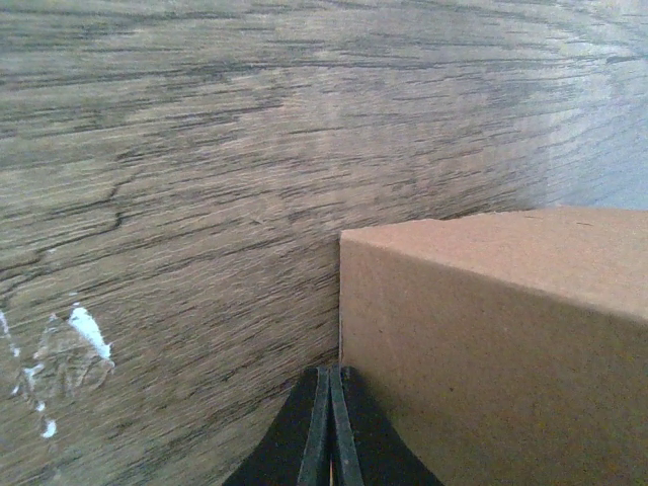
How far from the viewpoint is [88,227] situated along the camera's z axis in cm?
6.7

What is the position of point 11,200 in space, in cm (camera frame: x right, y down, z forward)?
(-4.9, -0.7, 6.1)

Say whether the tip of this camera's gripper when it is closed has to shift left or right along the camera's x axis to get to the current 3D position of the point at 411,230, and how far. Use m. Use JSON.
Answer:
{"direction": "right", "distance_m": 0.019}

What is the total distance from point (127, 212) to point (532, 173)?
0.125 meters

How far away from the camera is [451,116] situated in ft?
0.359

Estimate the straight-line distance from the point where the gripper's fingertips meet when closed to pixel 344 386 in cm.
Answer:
1.8

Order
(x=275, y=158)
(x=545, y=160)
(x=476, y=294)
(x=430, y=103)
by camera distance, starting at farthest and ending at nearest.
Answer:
(x=545, y=160) > (x=430, y=103) > (x=275, y=158) > (x=476, y=294)

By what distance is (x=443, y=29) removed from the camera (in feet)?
0.339

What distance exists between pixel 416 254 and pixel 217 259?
39 millimetres

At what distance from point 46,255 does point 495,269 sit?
2.84 inches

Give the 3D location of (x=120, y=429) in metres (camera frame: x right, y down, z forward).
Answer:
(-0.039, 0.035, 0.074)

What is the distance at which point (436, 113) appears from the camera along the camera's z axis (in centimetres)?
10.6

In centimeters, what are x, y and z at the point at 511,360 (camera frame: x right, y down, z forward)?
(2.7, 1.7, 5.7)

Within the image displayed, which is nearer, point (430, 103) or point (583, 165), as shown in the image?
point (430, 103)

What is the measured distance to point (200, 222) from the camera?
0.077 metres

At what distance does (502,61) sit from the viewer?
0.386 feet

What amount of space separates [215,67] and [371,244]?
46mm

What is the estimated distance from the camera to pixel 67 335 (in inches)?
2.65

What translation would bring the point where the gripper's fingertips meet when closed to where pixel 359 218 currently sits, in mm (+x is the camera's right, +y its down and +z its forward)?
(7, -42, 2)

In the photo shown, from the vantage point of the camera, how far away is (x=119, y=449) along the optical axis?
75mm

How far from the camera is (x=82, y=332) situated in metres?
0.069

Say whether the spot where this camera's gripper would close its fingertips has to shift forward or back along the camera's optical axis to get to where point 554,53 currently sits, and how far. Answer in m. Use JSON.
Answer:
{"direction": "forward", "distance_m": 0.036}

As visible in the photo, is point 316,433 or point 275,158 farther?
point 275,158

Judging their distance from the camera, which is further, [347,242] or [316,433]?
[347,242]

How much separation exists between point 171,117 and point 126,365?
46mm

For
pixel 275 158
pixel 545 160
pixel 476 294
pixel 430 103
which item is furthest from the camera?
pixel 545 160

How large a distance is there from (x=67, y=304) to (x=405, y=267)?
0.059 metres
